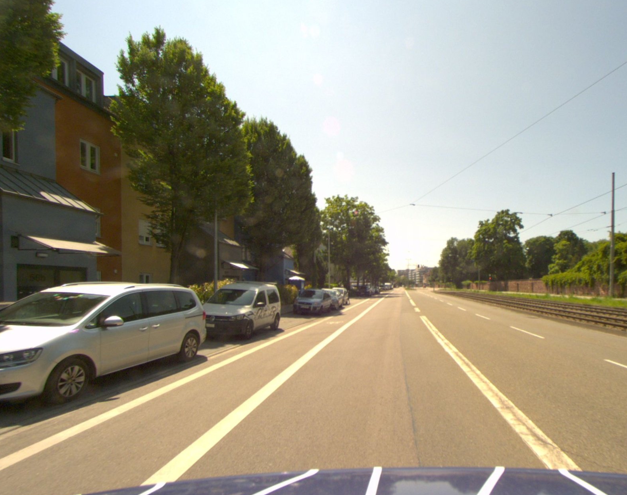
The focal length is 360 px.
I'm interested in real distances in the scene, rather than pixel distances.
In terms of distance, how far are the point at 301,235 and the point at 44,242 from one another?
689 inches

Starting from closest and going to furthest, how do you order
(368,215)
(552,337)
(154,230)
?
(552,337), (154,230), (368,215)

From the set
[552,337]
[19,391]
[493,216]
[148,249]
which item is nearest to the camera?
[19,391]

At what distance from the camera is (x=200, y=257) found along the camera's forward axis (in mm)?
22362

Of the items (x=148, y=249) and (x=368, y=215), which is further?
(x=368, y=215)

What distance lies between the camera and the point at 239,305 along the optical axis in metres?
13.7

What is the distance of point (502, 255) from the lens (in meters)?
64.5

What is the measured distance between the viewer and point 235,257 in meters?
23.9

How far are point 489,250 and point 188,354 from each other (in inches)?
2875

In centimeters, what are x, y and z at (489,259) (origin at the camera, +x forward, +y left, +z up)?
(6748, -3564, -221)

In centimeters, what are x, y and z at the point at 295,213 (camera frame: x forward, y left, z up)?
(2677, 96, 234)

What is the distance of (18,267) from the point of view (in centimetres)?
1155

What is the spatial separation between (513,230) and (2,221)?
2896 inches

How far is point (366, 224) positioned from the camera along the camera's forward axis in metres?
55.1

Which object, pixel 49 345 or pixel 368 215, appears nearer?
pixel 49 345

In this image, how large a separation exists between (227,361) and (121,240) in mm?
12103

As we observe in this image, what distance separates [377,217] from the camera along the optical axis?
53372mm

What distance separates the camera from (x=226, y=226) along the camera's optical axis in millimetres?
28419

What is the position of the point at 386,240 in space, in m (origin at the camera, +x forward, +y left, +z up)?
(66.48, -14.04, 1.38)

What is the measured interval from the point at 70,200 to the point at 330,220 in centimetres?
3495

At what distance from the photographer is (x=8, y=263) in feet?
37.2

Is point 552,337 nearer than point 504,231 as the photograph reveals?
Yes

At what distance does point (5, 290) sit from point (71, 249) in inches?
70.2
